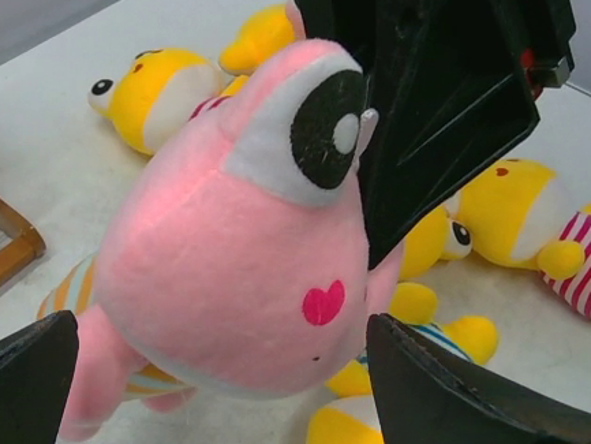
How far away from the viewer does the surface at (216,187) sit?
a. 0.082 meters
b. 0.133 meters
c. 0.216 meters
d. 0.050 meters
b.
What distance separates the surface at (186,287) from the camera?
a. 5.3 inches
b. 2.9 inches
a.
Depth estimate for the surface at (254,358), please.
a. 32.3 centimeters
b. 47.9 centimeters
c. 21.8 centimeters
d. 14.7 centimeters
d.
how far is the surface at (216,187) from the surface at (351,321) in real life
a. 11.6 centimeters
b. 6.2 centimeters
b.
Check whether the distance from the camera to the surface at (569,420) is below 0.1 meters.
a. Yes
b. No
a.
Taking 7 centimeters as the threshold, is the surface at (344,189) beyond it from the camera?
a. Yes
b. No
a.
